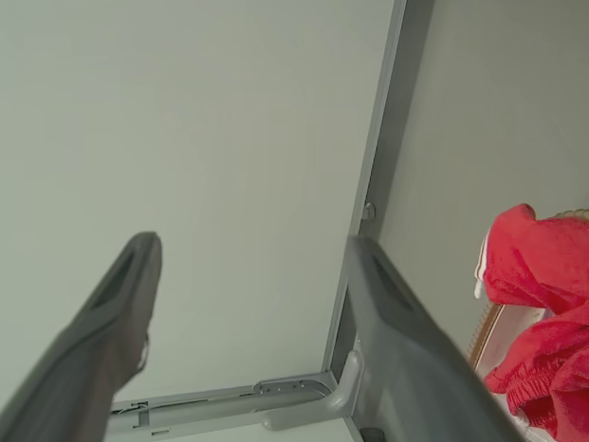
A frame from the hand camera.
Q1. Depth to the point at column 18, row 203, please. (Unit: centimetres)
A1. Around 67.4 centimetres.

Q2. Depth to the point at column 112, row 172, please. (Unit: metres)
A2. 0.699 metres from the camera.

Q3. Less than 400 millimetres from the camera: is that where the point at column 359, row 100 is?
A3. no

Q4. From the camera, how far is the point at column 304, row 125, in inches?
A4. Around 29.9 inches.

